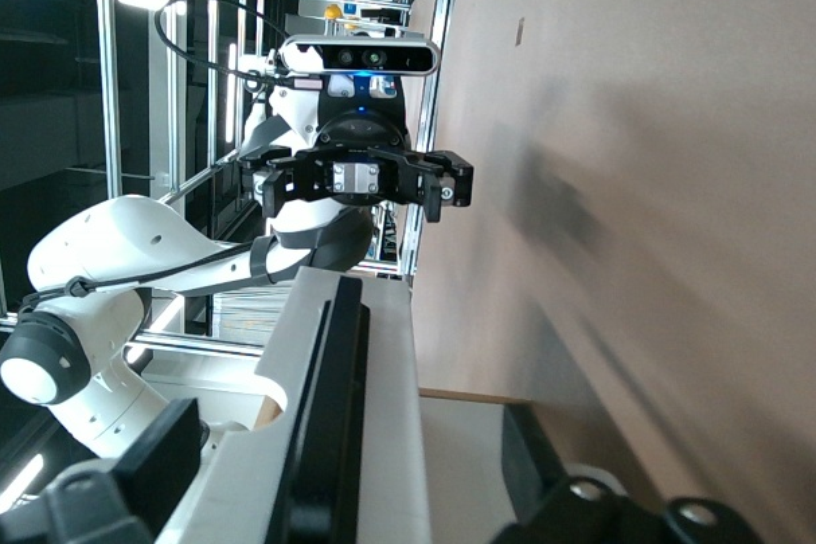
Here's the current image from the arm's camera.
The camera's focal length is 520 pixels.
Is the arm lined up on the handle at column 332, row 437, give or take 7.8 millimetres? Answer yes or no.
No
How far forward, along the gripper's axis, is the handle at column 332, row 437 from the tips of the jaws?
14 millimetres
